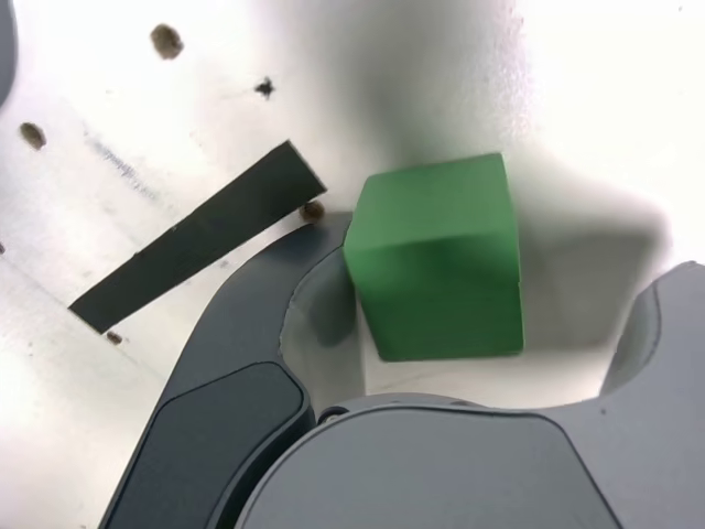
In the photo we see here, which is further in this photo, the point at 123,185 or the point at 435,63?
the point at 123,185

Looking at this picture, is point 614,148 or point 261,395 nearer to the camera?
point 261,395

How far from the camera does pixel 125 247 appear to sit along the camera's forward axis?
0.563 ft

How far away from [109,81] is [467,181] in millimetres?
110

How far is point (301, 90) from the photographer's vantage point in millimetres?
120

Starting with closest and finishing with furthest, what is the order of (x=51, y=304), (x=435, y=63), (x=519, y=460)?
(x=519, y=460)
(x=435, y=63)
(x=51, y=304)

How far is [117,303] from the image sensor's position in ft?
0.639

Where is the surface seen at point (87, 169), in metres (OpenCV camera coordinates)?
(-0.093, -0.034, 0.151)

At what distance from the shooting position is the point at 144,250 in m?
0.170

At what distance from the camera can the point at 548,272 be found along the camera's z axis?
141 millimetres

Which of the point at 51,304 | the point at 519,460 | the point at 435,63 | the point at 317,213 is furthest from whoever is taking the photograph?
the point at 51,304

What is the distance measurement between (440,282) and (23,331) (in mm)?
231

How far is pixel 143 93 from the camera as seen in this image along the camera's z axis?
129 mm

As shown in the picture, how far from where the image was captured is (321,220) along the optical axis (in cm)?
14.6

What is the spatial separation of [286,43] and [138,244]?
0.100m

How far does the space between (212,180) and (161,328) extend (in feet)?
0.298

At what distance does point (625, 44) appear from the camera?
99 mm

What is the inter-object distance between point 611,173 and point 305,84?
3.47 inches

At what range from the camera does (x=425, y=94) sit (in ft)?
0.376

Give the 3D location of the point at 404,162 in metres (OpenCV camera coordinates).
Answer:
(0.016, -0.030, 0.127)

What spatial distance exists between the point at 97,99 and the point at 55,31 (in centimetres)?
2.0

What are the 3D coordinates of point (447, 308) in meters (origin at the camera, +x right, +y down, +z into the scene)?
(0.024, 0.010, 0.104)

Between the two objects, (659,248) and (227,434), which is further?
(659,248)
